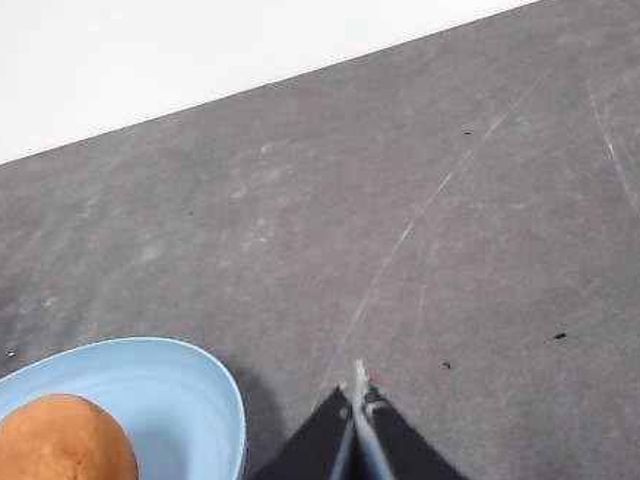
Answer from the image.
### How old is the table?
The photo can't show how old the table is.

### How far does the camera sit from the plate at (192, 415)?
The camera sees the plate at (192, 415) at a depth of 319 millimeters.

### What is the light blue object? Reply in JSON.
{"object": "plate"}

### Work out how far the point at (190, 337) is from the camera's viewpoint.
The range from the camera to the point at (190, 337) is 386 millimeters.

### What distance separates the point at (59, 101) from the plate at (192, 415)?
The estimated distance from the plate at (192, 415) to the point at (59, 101) is 586 millimeters.

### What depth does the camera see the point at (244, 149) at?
The point at (244, 149) lies at roughly 617 millimeters from the camera.

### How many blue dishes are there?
Just one

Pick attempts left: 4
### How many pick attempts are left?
There are 4 pick attempts left.

